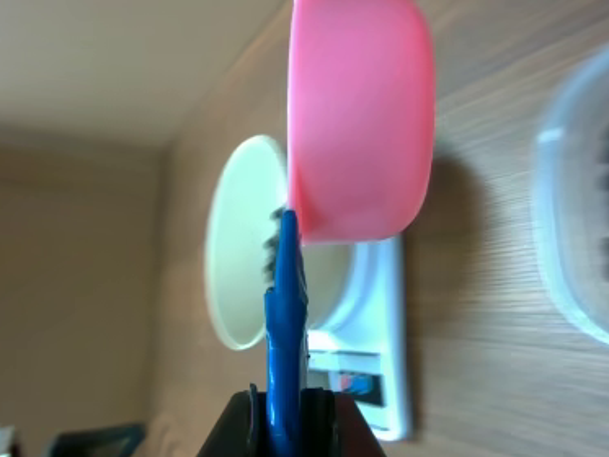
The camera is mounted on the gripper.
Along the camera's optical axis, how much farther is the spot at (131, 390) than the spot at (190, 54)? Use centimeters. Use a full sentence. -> Taking the spot at (190, 54) as the reference, the spot at (131, 390) is farther away by 32.0cm.
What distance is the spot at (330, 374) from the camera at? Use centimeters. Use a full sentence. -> Relative to the camera, the spot at (330, 374) sits at a depth of 44.6cm.
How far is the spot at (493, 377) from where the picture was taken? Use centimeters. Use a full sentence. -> Looking through the camera, the spot at (493, 377) is about 32.0cm away.
